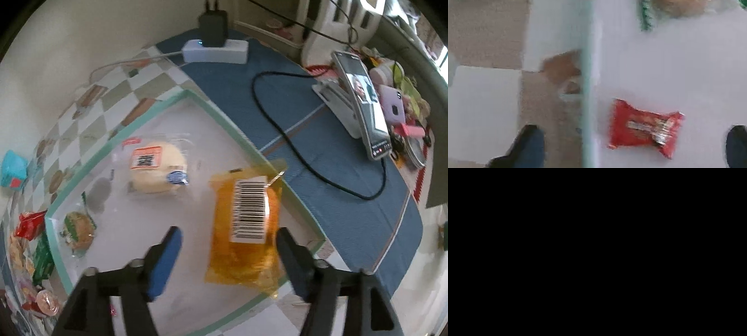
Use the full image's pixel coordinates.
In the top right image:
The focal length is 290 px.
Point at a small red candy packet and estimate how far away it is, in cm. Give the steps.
Position in the image: (644, 128)
Edge pixels: (609, 122), (677, 137)
Size in the image = sqrt((677 - 609)^2 + (137 - 122)^2) = 70 px
True size ≈ 4.2 cm
Distance from the camera = focal length * true size / size in the image = 290 * 4.2 / 70 = 17.4 cm
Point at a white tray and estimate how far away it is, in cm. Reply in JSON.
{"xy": [728, 69], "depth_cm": 19.2}
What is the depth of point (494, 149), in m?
0.159
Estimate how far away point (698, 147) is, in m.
0.176
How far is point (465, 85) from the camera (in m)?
0.166
